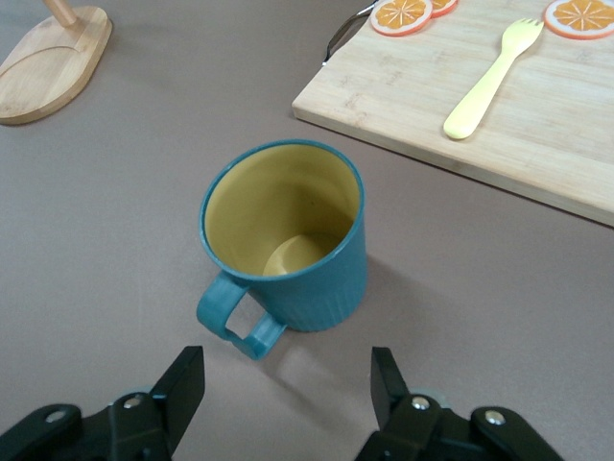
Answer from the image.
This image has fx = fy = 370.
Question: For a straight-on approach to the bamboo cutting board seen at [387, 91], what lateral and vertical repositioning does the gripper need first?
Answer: Right by 7.6 centimetres and up by 17.1 centimetres.

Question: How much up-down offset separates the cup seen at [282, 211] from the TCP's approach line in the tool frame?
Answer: Up by 7.0 centimetres.

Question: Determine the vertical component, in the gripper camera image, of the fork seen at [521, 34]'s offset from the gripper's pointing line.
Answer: Up by 21.8 centimetres.

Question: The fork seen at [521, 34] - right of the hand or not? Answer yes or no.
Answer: Yes.

